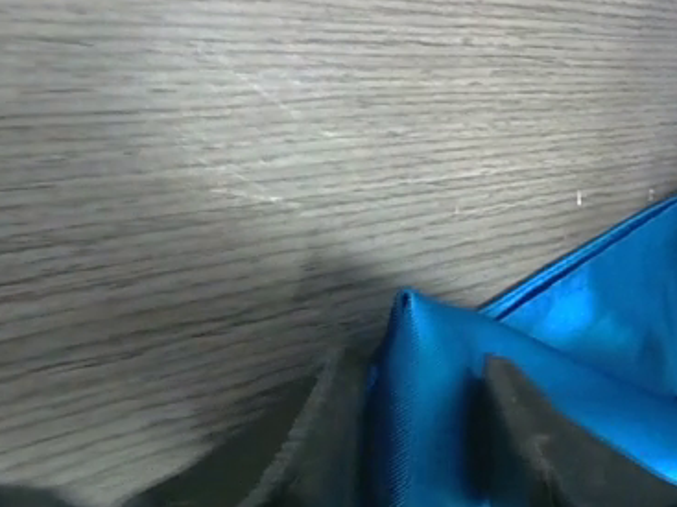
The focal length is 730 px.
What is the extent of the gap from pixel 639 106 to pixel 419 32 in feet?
0.267

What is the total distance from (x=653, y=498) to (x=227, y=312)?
8.7 centimetres

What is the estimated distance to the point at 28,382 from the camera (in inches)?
4.78

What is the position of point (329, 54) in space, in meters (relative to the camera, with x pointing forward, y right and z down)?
(0.134, -0.001, -0.036)

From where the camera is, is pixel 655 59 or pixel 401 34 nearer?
pixel 401 34

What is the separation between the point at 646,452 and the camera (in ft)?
0.521

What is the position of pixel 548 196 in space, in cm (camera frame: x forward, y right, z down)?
(18.0, 5.4, -1.5)

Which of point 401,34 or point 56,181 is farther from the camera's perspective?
point 401,34

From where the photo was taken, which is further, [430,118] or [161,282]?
[430,118]

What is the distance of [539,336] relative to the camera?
186 mm

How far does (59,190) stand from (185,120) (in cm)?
2.2

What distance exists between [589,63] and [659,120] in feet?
0.129

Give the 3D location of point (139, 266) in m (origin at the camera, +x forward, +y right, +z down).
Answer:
(0.126, -0.033, 0.002)

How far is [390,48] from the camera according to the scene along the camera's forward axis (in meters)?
0.141

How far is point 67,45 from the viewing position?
110 mm

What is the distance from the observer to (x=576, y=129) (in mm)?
179

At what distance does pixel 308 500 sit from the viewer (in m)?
0.076

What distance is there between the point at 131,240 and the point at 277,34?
4.2cm

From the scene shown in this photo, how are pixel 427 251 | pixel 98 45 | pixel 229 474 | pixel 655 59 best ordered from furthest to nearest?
pixel 655 59
pixel 427 251
pixel 98 45
pixel 229 474

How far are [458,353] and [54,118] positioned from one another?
84 millimetres

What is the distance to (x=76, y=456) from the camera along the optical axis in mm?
129

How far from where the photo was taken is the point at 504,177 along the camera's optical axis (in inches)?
6.66

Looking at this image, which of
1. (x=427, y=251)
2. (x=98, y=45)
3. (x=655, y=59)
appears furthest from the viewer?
(x=655, y=59)
